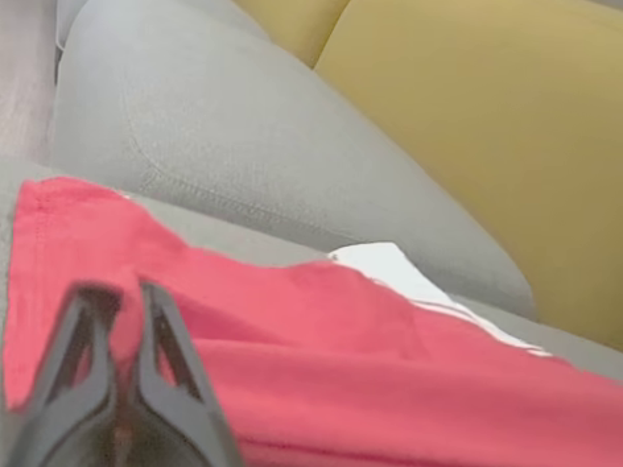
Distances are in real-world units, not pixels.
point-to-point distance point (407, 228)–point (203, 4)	116.3 cm
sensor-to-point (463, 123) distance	118.4 cm
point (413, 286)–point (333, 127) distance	54.9 cm
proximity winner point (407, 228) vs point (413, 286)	Point (413, 286)
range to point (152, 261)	33.6 cm
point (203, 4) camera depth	170.8 cm
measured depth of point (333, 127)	99.6 cm
